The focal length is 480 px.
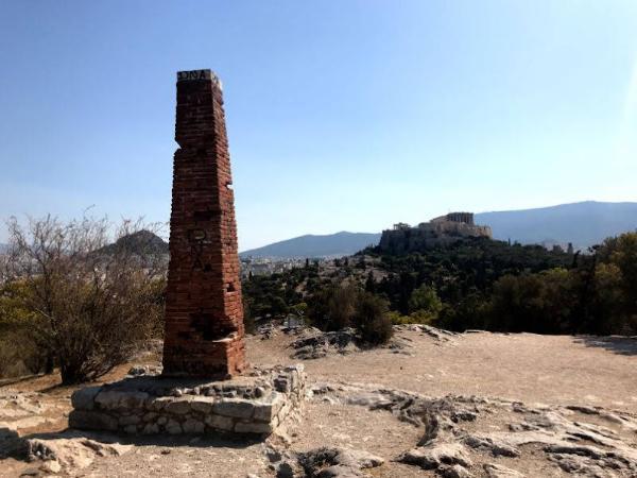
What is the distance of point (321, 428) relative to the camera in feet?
23.6

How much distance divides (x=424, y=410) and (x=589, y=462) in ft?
9.24

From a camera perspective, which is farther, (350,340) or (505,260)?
(505,260)

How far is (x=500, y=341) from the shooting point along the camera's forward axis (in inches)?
762

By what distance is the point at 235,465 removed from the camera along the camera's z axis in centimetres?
550

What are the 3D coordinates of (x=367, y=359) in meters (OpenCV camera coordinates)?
(1.60, 3.89, 15.56)

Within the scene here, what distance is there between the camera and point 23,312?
16047 mm

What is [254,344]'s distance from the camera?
60.6 feet

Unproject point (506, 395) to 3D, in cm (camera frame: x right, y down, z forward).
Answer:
(425, 353, 1087)

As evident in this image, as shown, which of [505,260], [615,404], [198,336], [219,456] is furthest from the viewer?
[505,260]

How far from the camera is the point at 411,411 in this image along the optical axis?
319 inches

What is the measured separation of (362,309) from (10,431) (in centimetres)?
1319

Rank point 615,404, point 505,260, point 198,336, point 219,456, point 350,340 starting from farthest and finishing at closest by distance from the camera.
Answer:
point 505,260
point 350,340
point 615,404
point 198,336
point 219,456

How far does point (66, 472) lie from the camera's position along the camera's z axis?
523 centimetres

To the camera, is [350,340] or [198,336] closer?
[198,336]

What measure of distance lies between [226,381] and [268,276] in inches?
2558

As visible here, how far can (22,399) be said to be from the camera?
29.5 ft

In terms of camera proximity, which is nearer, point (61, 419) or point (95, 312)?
point (61, 419)

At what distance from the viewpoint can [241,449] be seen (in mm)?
5930

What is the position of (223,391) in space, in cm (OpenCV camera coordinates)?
(-130, 209, 659)

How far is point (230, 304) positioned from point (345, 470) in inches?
123

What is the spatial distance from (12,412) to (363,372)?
866cm

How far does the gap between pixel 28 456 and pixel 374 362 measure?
35.9 ft
